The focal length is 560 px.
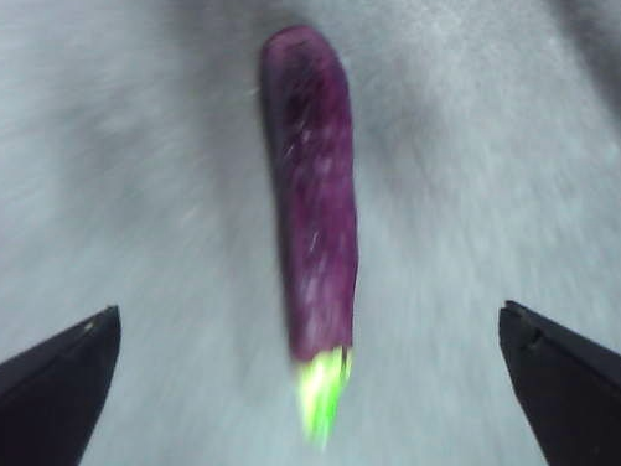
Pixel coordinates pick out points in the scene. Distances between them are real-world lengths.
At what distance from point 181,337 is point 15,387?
0.602ft

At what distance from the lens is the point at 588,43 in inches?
11.82

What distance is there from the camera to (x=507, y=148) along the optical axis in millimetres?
293

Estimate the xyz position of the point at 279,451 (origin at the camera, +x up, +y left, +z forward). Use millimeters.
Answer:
(-103, 15, 272)

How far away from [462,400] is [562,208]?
110 mm

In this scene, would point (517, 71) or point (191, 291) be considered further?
point (517, 71)

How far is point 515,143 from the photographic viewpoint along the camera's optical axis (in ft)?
0.96

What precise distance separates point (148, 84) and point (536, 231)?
0.21 metres

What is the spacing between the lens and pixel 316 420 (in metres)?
0.26

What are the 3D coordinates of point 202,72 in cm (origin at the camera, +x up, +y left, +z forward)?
(8.3, 5.6, 28.9)

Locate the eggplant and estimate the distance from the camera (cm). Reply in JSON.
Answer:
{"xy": [315, 221], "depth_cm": 25.2}

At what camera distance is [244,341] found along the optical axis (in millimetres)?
276

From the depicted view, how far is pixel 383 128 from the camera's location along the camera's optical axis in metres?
0.29

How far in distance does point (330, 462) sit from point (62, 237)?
6.64 inches

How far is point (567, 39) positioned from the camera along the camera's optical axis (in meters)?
0.30

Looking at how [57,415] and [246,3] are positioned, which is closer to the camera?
[57,415]

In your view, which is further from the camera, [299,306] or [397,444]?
[397,444]

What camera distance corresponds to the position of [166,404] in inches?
10.67
